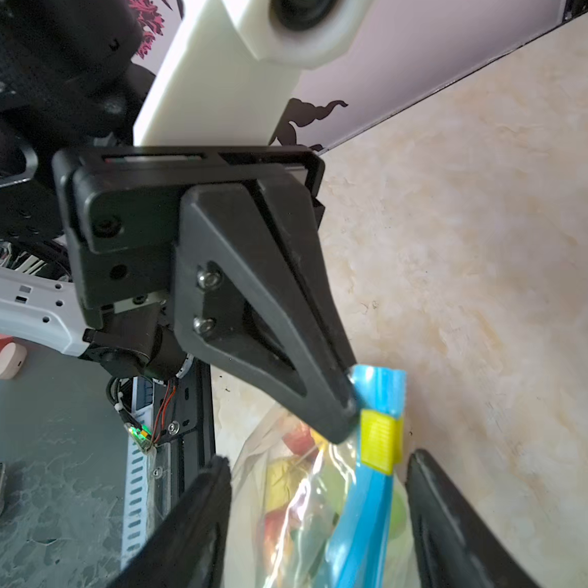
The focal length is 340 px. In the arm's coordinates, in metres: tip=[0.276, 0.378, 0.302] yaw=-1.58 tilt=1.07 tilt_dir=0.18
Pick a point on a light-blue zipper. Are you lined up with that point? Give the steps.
Light-blue zipper: at (367, 513)
Spot straight below the gripper: (414, 498)
Gap right in the picture ≈ 0.013 m, after correcting for the viewing angle (in raw pixels, the point is left of the landing spot)
Gap up in the picture ≈ -0.010 m
Picture right, in the arm's axes = (cos(yaw), sin(yaw)) = (cos(-1.58), sin(-1.58)) = (-0.009, -1.000)
Picture up, in the arm's axes = (-sin(yaw), cos(yaw)) = (1.000, -0.009)
Move = gap right * picture right + gap up * picture up = 0.013 * (-0.009, -1.000) + (-0.010) * (1.000, -0.009) = (-0.010, -0.013) m
New position = tip + move = (0.276, 0.378) + (-0.010, -0.013) = (0.266, 0.365) m
Length of the move = sqrt((-0.010)^2 + (-0.013)^2) = 0.016 m
Lined up (within 0.02 m)? 0.016 < 0.02, so yes
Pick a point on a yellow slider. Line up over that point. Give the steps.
Yellow slider: at (380, 439)
Spot straight below the gripper: (414, 498)
Gap right in the picture ≈ 0.019 m, after correcting for the viewing angle (in raw pixels, the point is left of the landing spot)
Gap up in the picture ≈ 0.005 m
Picture right, in the arm's axes = (cos(yaw), sin(yaw)) = (cos(-1.58), sin(-1.58)) = (-0.009, -1.000)
Picture up, in the arm's axes = (-sin(yaw), cos(yaw)) = (1.000, -0.009)
Move = gap right * picture right + gap up * picture up = 0.019 * (-0.009, -1.000) + 0.005 * (1.000, -0.009) = (0.005, -0.019) m
New position = tip + move = (0.276, 0.378) + (0.005, -0.019) = (0.281, 0.359) m
Length of the move = sqrt(0.005^2 + (-0.019)^2) = 0.01965 m
Lined up before moving (within 0.02 m)? 0.01965 < 0.02, so yes
